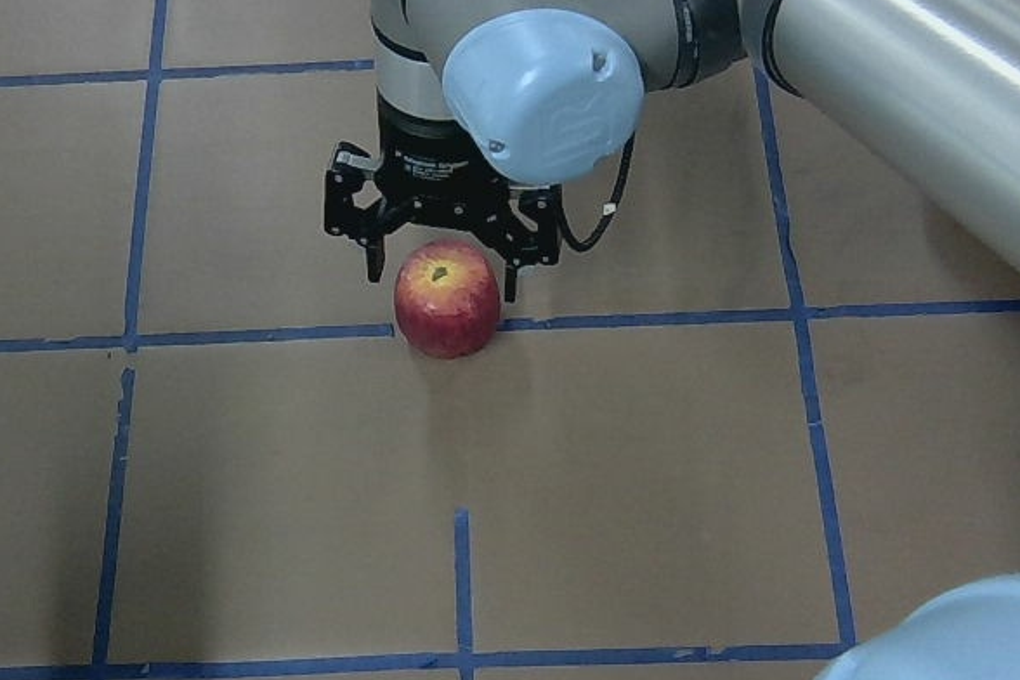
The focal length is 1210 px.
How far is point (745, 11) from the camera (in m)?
0.52
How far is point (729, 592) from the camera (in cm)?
79.7
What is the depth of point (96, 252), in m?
0.93
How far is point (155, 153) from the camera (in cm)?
96.1
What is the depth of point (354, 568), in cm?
81.2
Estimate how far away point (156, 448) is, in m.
0.86
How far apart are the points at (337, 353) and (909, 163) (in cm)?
50.6
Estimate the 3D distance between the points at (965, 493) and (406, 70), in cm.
47.8
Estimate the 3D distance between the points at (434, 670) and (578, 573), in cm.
11.4
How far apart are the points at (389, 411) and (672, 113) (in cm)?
32.8
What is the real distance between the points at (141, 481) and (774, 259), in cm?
48.6
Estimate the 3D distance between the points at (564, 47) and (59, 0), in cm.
68.4
